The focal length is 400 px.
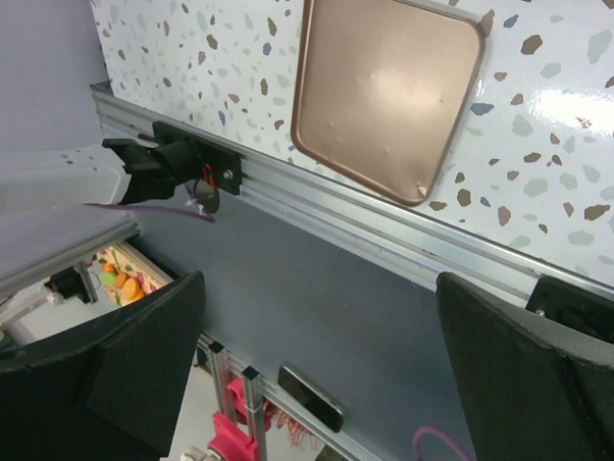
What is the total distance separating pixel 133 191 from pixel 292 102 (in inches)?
9.55

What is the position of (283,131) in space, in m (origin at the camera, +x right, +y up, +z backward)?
(-0.030, 0.126, -0.510)

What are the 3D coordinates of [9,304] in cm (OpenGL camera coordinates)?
(-102.7, -25.5, -141.2)

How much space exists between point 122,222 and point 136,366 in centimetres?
90.1

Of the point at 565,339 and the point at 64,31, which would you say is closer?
the point at 565,339

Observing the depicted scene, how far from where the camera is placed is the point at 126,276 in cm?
96.6

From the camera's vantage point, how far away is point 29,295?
144.7cm

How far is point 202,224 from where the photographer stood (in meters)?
0.74

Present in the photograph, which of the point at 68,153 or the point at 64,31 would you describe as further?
the point at 64,31

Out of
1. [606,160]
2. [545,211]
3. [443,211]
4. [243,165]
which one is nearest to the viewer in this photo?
[606,160]

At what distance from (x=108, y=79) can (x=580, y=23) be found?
780 mm

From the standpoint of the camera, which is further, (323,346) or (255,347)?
(255,347)

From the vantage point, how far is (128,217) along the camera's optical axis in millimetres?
921

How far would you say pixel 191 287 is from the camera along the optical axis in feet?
0.45

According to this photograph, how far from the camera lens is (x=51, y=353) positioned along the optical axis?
0.252 ft

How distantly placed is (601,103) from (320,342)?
19.82 inches

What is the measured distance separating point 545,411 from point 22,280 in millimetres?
931

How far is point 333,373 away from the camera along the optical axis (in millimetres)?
677

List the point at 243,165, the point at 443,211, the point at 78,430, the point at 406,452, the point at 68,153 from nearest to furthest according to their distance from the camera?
1. the point at 78,430
2. the point at 443,211
3. the point at 68,153
4. the point at 243,165
5. the point at 406,452

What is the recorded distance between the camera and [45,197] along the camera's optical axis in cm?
44.6

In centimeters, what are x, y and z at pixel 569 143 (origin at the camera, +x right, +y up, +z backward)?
(21.3, 7.1, -31.4)

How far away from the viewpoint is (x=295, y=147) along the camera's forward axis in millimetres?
509

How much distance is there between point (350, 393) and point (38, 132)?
28.04 inches
